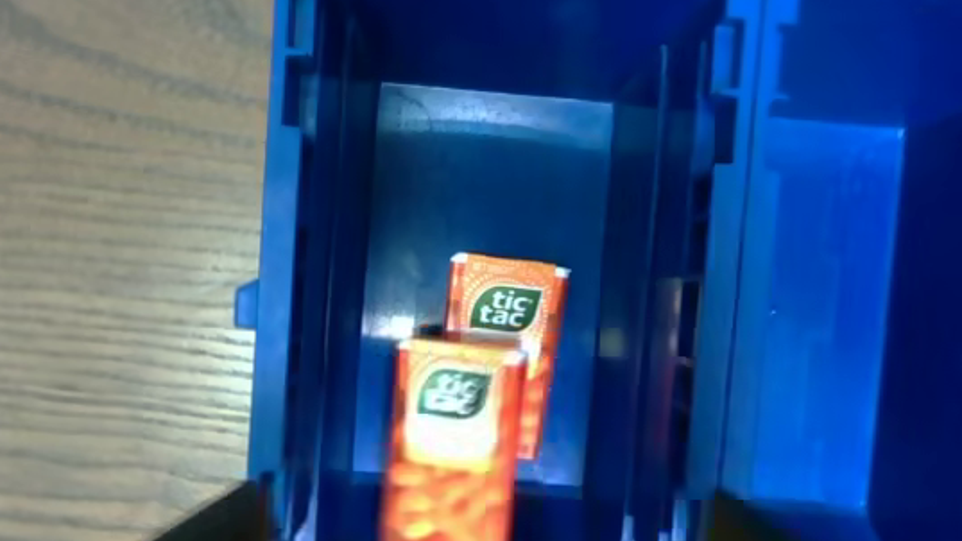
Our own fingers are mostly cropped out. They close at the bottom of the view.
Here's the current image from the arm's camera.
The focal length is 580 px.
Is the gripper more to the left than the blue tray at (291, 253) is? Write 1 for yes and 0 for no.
0
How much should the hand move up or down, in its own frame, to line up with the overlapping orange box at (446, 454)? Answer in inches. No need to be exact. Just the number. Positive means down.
1
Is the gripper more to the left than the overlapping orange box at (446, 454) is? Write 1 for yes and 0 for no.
0
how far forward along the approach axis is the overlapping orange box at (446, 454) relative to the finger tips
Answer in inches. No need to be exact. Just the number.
2
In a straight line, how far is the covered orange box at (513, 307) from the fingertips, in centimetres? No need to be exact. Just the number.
8
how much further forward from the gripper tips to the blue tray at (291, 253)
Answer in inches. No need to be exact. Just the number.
1
